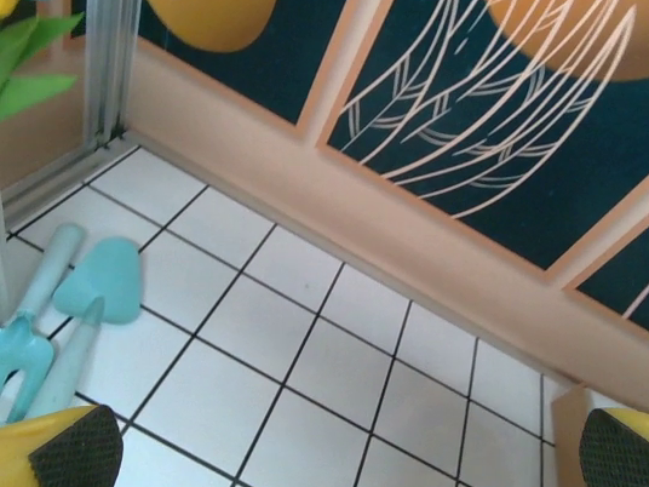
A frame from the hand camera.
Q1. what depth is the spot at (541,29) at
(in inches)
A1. 17 in

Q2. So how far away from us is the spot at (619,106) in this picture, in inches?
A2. 17 in

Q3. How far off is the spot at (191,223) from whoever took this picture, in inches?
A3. 22 in

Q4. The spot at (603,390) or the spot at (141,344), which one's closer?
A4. the spot at (141,344)

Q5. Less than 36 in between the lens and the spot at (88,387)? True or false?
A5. true

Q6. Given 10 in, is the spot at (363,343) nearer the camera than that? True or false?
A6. false

